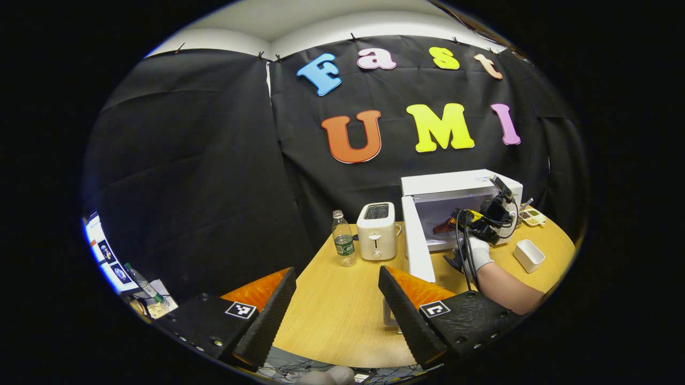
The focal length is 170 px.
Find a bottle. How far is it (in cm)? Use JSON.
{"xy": [343, 238], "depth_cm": 48.0}
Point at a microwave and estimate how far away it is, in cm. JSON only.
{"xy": [460, 185], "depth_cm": 41.6}
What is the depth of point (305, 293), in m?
0.40
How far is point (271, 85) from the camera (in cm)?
76.1
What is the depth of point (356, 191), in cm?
85.8
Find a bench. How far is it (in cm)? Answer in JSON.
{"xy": [342, 310], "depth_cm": 32.7}
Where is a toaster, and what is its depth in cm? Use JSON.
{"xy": [377, 230], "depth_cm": 47.7}
